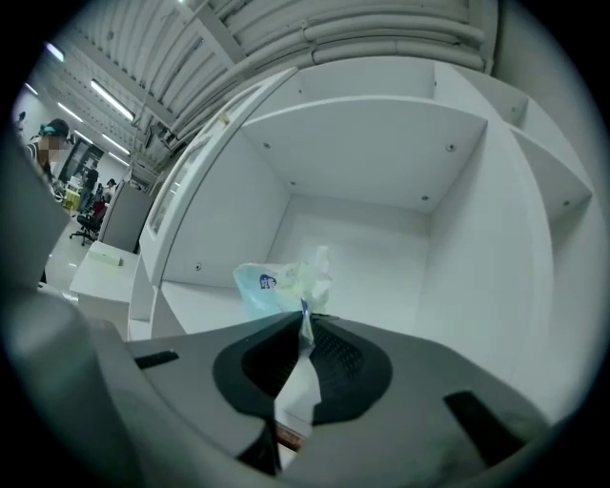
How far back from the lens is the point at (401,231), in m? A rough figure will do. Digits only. 0.29
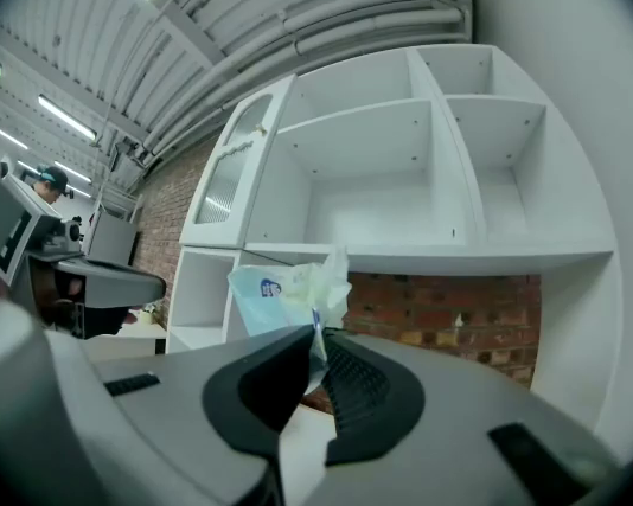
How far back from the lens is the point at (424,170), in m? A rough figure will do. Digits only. 0.46
